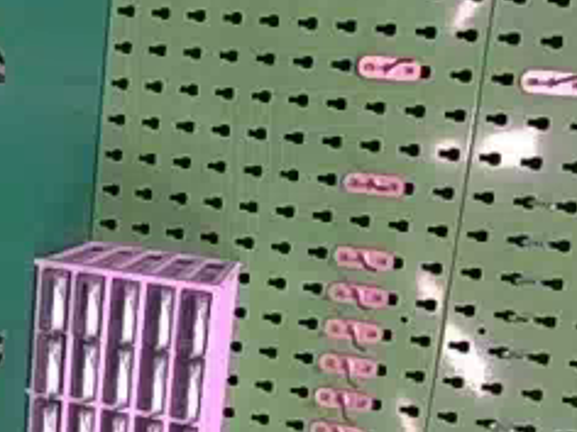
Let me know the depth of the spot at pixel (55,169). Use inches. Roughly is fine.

24 in

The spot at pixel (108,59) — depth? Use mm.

704 mm

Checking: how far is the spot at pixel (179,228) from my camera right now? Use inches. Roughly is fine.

28 in

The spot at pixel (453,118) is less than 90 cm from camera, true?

Yes

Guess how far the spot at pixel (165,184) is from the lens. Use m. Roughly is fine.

0.72 m

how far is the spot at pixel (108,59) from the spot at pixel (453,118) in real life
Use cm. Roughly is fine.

47 cm

